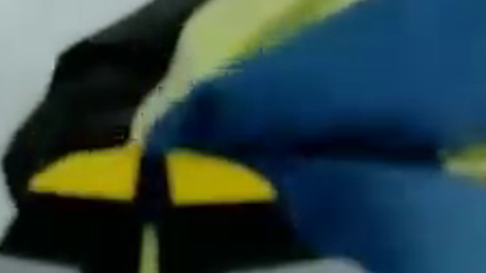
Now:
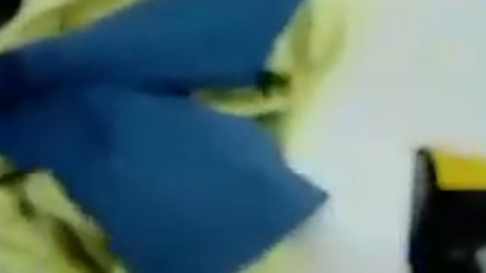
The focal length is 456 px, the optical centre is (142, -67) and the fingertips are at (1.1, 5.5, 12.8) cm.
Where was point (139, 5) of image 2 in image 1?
[330, 48]
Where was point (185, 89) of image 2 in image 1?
[431, 153]
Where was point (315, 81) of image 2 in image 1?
out of view
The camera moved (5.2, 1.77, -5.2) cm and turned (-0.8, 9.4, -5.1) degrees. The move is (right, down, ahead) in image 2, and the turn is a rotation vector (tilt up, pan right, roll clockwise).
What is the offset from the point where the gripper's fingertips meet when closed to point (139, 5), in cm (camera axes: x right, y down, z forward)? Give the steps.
In image 1: (330, 48)
Lens distortion: too large to triangulate
Depth by eye ≈ 22.4 cm
Right of the camera = (x - centre x) · depth / focal length = (139 - 142) · 22.4 / 456 = -0.1 cm
Down from the camera = (y - centre y) · depth / focal length = (5 - (-67)) · 22.4 / 456 = 3.5 cm
From the fingertips = (right, down, depth) - fingertips = (-0.1, 3.5, 22.4) - (1.1, 5.5, 12.8) = (-1.2, -2.0, 9.6) cm
Between the fingers? no
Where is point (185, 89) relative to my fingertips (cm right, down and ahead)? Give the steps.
In image 1: (431, 153)
Lens distortion: too large to triangulate
Depth by eye ≈ 18.1 cm
Right of the camera ≈ 1.8 cm
Down from the camera ≈ 6.5 cm
From the fingertips = (right, down, depth) - fingertips = (1.8, 6.5, 18.1) - (1.1, 5.5, 12.8) = (0.7, 1.0, 5.3) cm
Between the fingers? no
